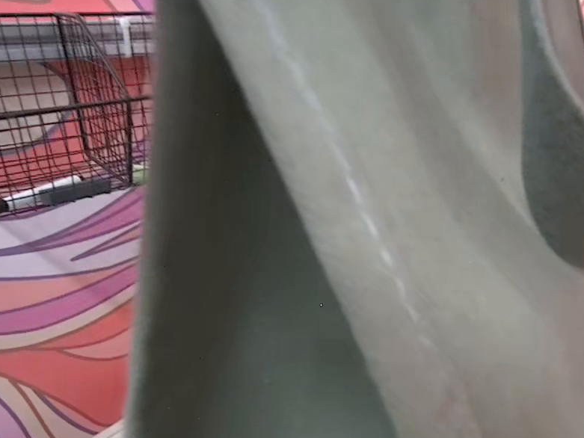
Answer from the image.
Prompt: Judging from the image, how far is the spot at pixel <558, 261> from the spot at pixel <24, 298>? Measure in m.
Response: 0.533 m

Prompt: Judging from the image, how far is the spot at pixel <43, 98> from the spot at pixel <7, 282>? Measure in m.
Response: 0.168 m

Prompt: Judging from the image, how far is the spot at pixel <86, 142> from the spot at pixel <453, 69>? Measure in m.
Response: 0.424 m

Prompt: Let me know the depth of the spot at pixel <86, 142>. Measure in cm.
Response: 48.0 cm

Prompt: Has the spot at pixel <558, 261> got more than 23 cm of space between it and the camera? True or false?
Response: false

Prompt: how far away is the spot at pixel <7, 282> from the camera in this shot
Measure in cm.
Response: 52.5 cm

